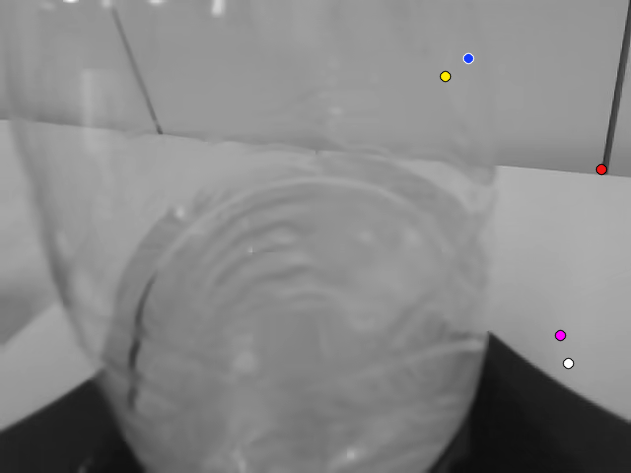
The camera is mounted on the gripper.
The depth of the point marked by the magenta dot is 8.7 inches.
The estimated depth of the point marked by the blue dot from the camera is 12.7 inches.
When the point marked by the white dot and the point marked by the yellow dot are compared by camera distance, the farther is the point marked by the yellow dot.
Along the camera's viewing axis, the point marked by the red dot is 12.8 inches out.
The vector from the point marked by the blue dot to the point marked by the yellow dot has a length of 0.8 inches.
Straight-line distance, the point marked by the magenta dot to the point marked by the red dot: 6.2 inches.
